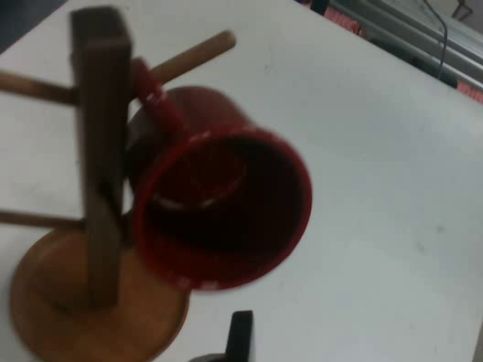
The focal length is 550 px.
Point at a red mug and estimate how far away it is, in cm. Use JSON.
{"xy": [220, 185], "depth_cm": 38.3}
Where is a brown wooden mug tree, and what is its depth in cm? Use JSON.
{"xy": [90, 311], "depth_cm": 48.5}
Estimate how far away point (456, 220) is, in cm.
66.3
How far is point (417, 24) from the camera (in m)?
0.938
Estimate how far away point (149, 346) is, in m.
0.484
